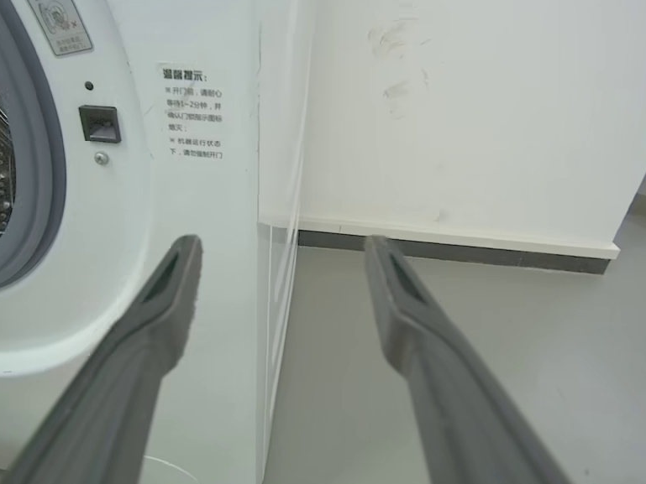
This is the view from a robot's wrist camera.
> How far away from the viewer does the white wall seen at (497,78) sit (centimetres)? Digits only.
74.9
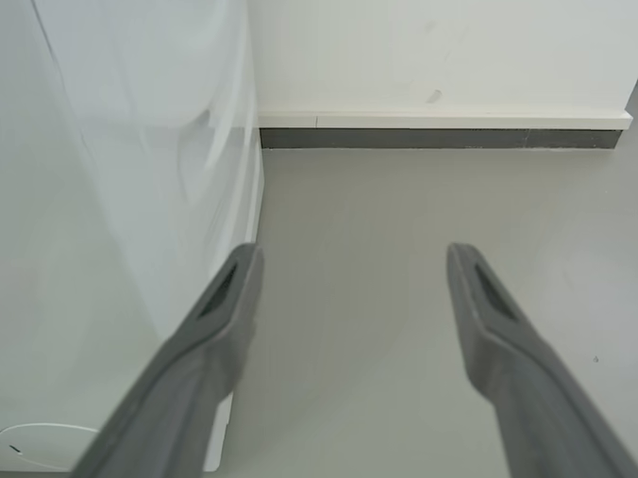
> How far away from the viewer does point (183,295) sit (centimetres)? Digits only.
32.4
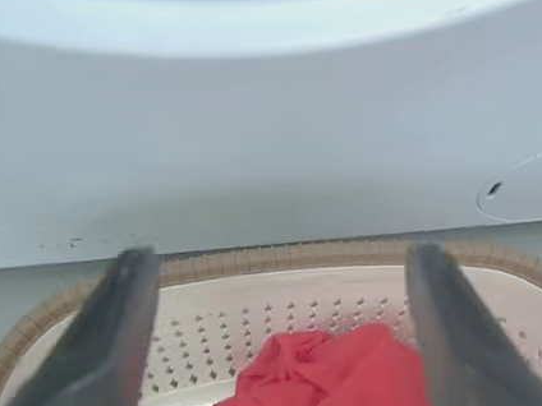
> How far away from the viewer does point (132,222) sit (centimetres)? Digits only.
38.9
